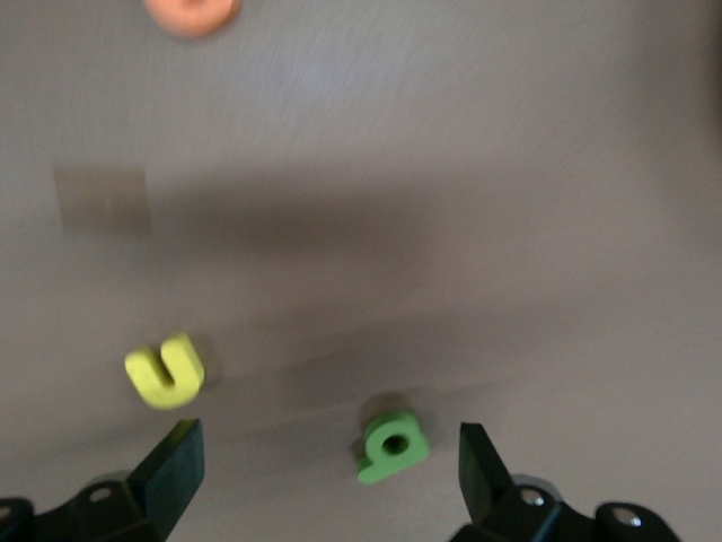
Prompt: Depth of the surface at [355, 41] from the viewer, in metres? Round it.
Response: The estimated depth of the surface at [355, 41] from the camera is 0.14 m.

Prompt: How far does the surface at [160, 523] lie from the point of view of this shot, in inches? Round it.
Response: The depth of the surface at [160, 523] is 5 in.

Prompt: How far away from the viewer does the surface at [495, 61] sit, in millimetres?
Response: The distance between the lens and the surface at [495, 61] is 147 mm.

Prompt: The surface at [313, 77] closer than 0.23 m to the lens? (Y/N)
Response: Y

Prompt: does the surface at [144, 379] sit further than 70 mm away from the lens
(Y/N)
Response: Y

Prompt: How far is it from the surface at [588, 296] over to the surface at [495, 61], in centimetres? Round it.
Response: The distance separating the surface at [588, 296] and the surface at [495, 61] is roughly 10 cm.

